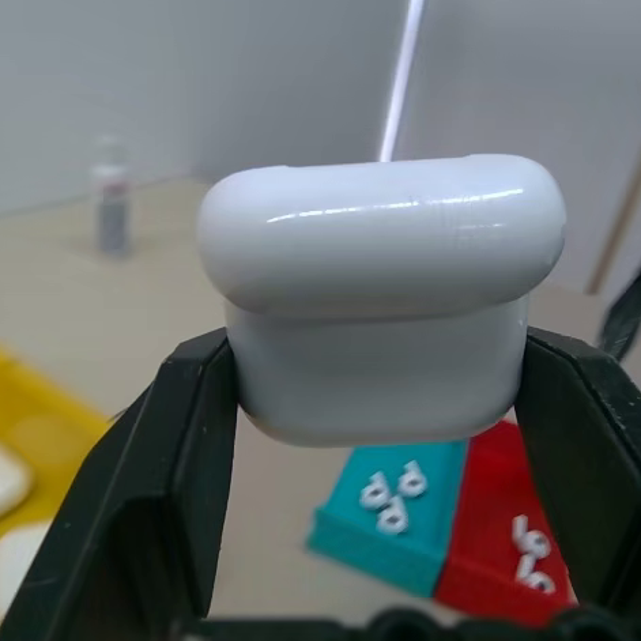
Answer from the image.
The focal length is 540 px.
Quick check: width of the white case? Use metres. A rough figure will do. Approximately 0.05m.
